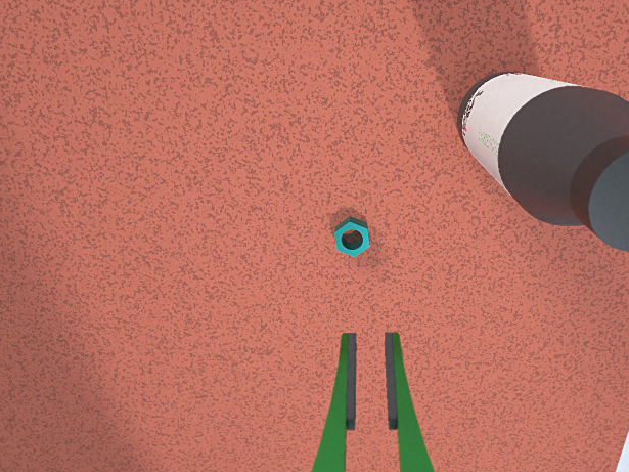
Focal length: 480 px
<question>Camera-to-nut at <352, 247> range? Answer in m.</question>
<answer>0.284 metres.</answer>
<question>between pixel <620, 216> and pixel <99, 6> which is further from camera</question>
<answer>Pixel <99, 6>.</answer>
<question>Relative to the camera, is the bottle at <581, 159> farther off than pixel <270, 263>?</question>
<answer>No.</answer>
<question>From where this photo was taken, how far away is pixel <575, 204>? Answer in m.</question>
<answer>0.132 metres.</answer>
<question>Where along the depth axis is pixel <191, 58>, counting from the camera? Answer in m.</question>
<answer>0.260 metres.</answer>
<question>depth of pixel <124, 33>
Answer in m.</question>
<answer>0.259 metres.</answer>
